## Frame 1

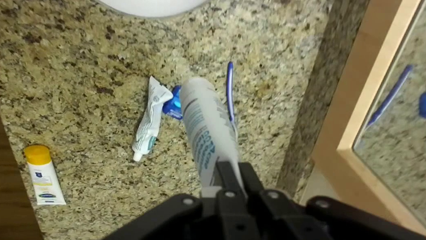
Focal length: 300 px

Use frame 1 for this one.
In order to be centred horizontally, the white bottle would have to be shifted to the right.
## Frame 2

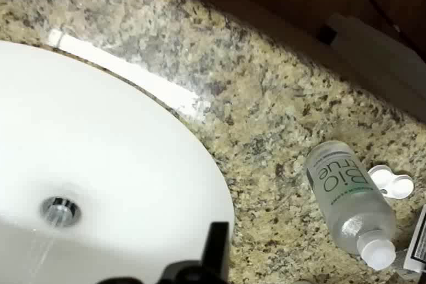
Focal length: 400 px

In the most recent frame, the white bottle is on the right.
